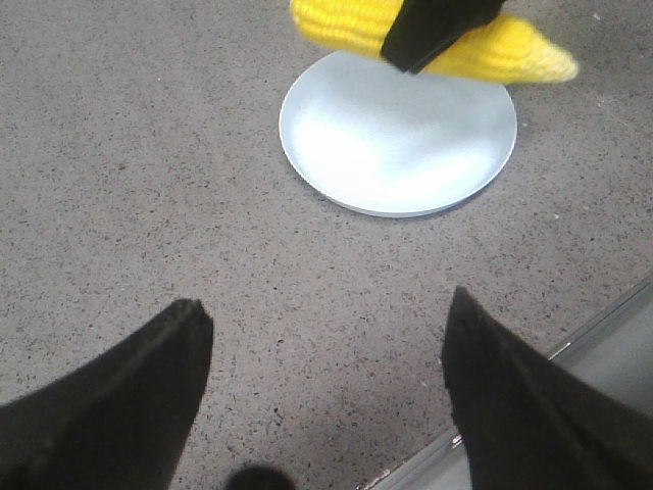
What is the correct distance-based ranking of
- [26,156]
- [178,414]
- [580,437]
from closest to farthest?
1. [580,437]
2. [178,414]
3. [26,156]

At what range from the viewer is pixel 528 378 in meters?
0.083

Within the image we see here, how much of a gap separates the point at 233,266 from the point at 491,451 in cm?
27.5

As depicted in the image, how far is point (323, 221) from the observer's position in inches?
14.42

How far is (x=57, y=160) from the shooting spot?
41.6 cm

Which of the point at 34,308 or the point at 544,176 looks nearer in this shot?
the point at 34,308

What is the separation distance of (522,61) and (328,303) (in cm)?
18.9

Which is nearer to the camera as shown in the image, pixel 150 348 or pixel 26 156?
pixel 150 348

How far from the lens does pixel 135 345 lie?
0.090 meters

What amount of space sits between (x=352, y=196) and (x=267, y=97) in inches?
5.43

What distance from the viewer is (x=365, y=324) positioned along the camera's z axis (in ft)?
1.056

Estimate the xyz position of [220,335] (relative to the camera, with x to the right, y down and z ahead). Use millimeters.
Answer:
(-69, 73, 324)

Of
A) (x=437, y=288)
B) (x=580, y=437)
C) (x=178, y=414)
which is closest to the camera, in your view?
(x=580, y=437)

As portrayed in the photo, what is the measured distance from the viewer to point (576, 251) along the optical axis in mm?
340

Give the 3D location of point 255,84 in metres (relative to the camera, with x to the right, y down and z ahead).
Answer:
(-0.065, -0.124, 0.452)

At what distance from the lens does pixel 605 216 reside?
13.91 inches

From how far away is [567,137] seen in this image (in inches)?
15.50

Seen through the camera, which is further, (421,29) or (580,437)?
(421,29)

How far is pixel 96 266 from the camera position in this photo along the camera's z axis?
35.8 cm

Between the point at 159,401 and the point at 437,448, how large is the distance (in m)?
0.229

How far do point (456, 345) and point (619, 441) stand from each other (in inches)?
1.86

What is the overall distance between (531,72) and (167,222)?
0.267 metres

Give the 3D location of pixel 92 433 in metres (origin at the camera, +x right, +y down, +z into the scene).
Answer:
(-0.034, 0.030, 0.072)
